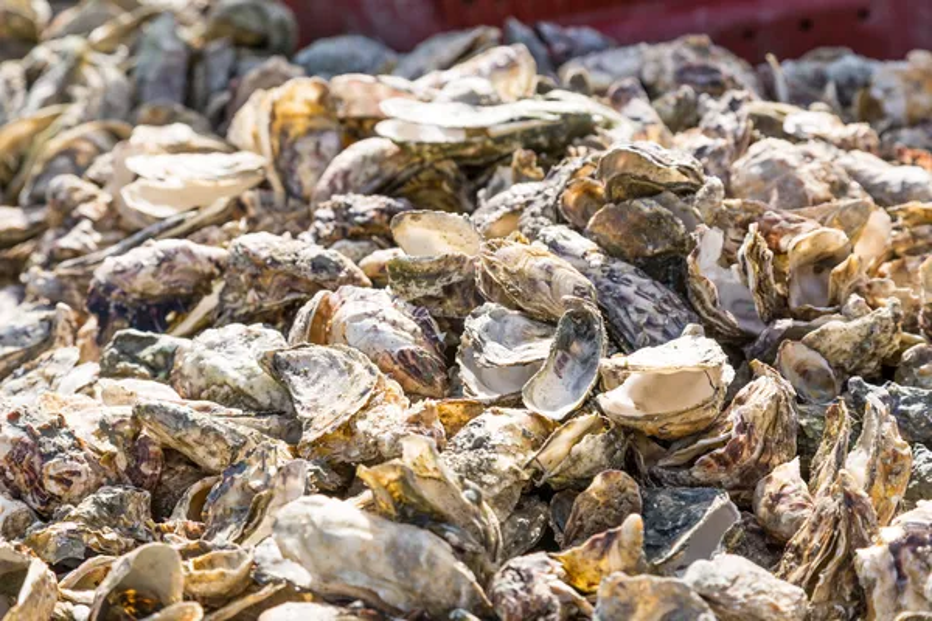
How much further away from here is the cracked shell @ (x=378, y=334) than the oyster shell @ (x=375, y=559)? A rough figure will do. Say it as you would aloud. seventeen centimetres
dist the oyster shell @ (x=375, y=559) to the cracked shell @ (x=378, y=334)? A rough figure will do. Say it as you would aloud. nineteen centimetres
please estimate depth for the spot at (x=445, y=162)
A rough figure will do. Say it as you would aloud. one hundred seven centimetres
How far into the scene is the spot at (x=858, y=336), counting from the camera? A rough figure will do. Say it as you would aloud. eighty-six centimetres
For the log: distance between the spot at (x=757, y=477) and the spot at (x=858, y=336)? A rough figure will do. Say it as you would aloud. twelve centimetres
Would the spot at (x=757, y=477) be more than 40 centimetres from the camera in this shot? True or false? true
